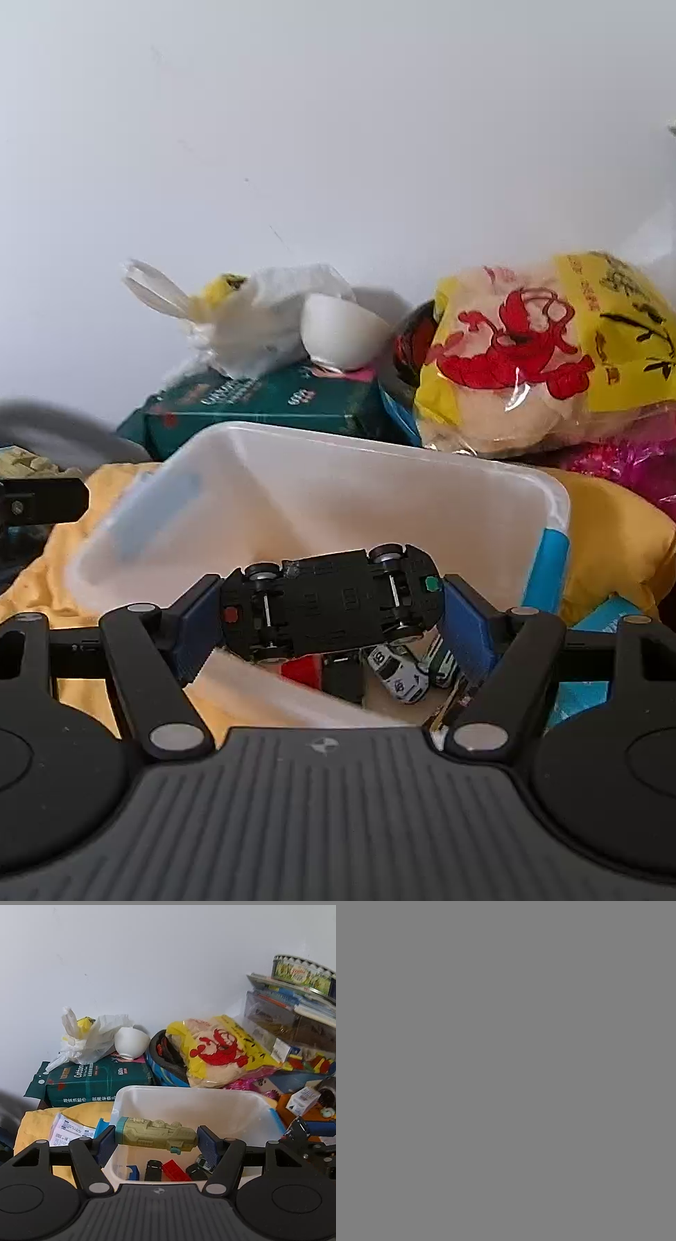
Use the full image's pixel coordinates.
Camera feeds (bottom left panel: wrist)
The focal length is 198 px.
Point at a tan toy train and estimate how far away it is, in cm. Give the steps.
Location: (155, 1134)
Opposite edges: (116, 1127), (197, 1141)
Size in pixels = √((197 − 116)² + (1141 − 1127)²) = 82 px
Actual size ≈ 5.9 cm
Depth = focal length × actual size ÷ size in pixels = 198 × 5.9 ÷ 82 = 14.2 cm
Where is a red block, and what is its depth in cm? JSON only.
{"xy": [174, 1169], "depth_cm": 34.5}
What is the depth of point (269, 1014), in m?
0.461
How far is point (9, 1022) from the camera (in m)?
0.488
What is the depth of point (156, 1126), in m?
0.144
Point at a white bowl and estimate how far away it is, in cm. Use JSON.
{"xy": [131, 1040], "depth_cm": 49.4}
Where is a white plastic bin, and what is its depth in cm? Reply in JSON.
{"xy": [210, 1092], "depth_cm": 34.4}
